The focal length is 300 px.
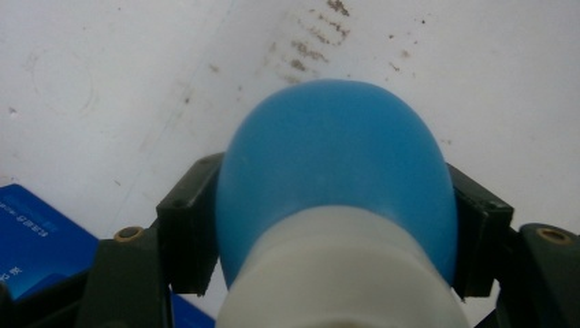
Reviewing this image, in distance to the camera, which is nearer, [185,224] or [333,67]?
[185,224]

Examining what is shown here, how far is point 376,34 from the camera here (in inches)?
7.71

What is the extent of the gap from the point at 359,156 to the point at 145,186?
217mm

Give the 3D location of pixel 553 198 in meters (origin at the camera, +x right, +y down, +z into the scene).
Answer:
(0.187, 0.025, 0.207)

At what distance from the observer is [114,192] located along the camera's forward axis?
0.804 feet

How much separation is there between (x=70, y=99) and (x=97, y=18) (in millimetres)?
66

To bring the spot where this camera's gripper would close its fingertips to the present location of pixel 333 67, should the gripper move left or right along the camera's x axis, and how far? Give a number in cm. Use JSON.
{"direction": "right", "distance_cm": 2.0}

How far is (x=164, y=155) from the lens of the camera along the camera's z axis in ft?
0.763

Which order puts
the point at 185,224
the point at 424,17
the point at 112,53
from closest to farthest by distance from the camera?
the point at 185,224 → the point at 424,17 → the point at 112,53

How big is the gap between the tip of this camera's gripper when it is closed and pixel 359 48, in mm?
126

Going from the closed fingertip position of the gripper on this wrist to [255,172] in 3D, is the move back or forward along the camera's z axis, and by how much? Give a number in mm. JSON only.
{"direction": "back", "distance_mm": 38}

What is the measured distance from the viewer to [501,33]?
187 millimetres

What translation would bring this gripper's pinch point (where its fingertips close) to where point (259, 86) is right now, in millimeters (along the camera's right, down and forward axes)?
(-32, -62, 100)

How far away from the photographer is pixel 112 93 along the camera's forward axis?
22.5 centimetres

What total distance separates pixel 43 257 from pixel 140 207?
0.072 metres

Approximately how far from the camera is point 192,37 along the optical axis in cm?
20.9

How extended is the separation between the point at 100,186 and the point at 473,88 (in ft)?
0.963

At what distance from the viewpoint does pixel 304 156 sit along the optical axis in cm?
7.2

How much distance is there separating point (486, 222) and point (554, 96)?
0.183m

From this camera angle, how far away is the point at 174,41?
0.211m

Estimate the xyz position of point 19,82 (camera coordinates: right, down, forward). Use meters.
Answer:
(-0.212, -0.064, 0.232)

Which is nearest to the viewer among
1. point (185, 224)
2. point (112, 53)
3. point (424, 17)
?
point (185, 224)

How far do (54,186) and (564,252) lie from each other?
1.050ft

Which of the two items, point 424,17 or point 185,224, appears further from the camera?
point 424,17

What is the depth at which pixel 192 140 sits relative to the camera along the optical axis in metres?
0.227

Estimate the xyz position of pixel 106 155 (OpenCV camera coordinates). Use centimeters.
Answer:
(-14.8, -0.7, 23.8)

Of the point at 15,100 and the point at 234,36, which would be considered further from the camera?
the point at 15,100
